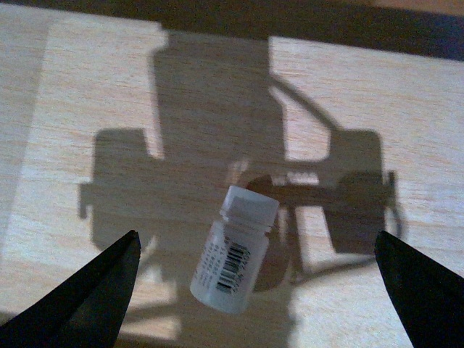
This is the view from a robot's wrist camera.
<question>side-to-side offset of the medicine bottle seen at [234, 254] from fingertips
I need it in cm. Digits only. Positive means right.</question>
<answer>-0.7</answer>
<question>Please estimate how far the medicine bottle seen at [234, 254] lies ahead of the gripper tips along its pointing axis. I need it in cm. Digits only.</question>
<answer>1.5</answer>
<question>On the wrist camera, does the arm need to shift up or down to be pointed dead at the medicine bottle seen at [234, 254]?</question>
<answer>down</answer>
